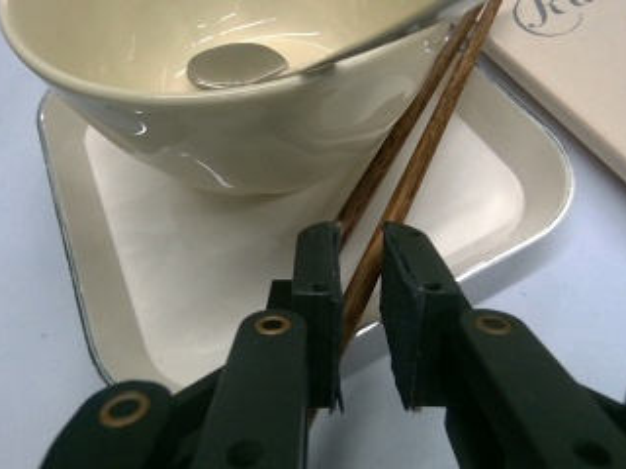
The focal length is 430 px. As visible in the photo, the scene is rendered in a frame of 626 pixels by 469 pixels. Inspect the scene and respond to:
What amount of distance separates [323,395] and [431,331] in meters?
0.023

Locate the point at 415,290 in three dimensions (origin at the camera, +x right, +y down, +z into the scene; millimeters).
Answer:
(19, 10, 77)

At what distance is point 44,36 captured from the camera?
112 mm

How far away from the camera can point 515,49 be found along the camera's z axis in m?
0.177

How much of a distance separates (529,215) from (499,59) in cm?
7.3

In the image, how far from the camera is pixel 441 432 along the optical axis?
0.111 m

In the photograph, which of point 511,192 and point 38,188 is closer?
point 511,192

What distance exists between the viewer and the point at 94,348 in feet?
0.364

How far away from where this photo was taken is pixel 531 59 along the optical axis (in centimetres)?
17.4

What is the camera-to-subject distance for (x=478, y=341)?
6.6cm

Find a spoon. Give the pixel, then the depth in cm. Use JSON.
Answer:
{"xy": [237, 65], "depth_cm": 15.9}

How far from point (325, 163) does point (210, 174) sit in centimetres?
3.1

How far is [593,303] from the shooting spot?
0.407 ft

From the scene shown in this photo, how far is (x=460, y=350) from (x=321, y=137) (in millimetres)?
57

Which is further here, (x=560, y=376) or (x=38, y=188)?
(x=38, y=188)

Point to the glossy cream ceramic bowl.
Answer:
(223, 88)

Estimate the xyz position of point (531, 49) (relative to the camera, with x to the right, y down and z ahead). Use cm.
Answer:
(9.2, -7.8, 17.7)

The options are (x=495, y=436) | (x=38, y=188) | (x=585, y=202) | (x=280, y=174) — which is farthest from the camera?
(x=38, y=188)

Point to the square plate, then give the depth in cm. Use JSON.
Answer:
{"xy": [497, 210], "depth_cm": 14.0}

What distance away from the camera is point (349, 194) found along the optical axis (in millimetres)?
147
